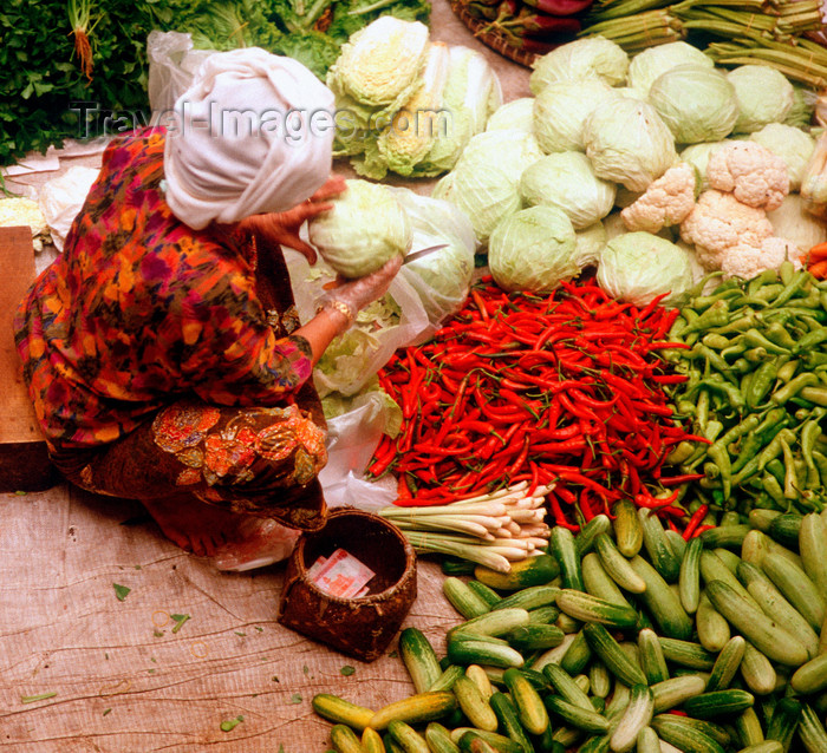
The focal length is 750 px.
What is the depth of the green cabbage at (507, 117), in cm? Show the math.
Edge pixels: (486, 122), (533, 122)
Actual size ≈ 24.5 cm
Size in the image = 533 - 486 = 47 px
Distance from the camera = focal length * actual size / size in the image = 750 * 24.5 / 47 = 391.0 cm
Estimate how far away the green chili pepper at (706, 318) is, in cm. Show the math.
Edge pixels: (685, 316), (728, 307)
Actual size ≈ 18.5 cm
Size in the image = sqrt((728 - 685)^2 + (316 - 307)^2) = 44 px
Distance from the camera = focal length * actual size / size in the image = 750 * 18.5 / 44 = 315.3 cm
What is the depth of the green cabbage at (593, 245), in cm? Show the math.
Edge pixels: (595, 223), (595, 266)
Actual size ≈ 20.8 cm
Size in the image = 266 - 223 = 43 px
Distance from the camera = focal length * actual size / size in the image = 750 * 20.8 / 43 = 362.8 cm
